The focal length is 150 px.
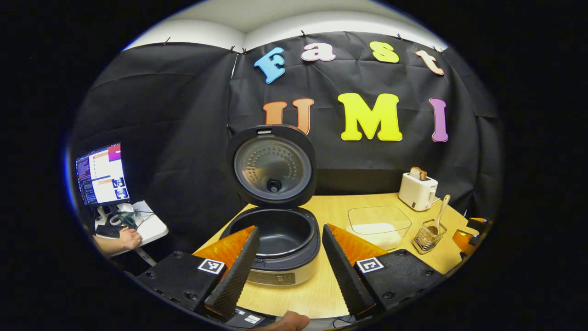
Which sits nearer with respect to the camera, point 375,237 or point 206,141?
point 375,237

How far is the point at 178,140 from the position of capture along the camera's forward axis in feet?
2.096

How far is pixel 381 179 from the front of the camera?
2.280 ft

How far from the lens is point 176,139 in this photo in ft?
2.054

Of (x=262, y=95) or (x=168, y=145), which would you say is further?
(x=262, y=95)

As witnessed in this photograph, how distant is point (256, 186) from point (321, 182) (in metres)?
0.491

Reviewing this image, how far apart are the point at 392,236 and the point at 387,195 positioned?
0.500 metres

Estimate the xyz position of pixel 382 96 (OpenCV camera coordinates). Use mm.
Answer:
(462, -413, 558)

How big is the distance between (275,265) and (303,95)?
833mm

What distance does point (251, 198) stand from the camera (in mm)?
378

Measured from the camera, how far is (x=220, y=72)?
28.94 inches

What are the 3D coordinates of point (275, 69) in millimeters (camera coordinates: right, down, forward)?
(-111, -713, 735)

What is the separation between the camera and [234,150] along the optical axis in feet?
1.032

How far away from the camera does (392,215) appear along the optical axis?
0.428 meters

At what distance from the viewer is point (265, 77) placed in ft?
2.524

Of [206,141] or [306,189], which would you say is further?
[206,141]

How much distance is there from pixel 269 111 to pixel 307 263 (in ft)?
2.715
